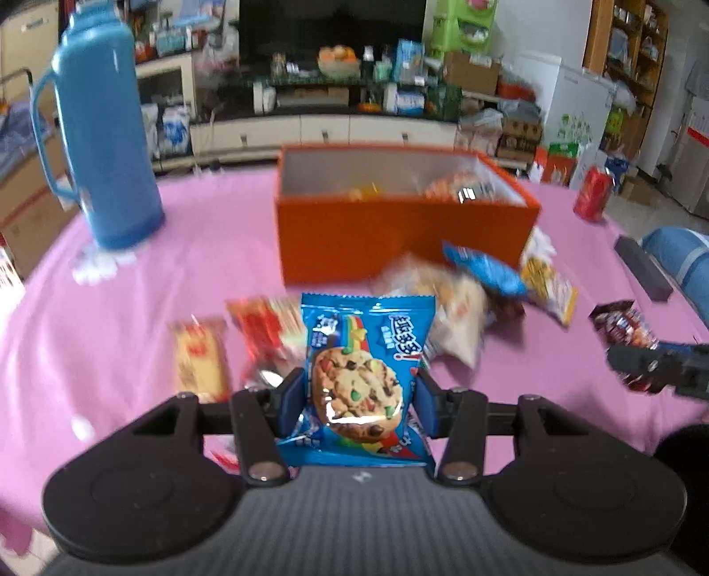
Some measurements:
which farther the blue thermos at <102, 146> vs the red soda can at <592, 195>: the red soda can
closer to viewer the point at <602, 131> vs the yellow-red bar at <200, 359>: the yellow-red bar at <200, 359>
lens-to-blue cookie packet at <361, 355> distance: 14.0 centimetres
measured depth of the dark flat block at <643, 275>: 41.1 centimetres
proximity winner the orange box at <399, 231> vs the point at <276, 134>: the orange box at <399, 231>
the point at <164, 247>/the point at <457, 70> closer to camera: the point at <164, 247>
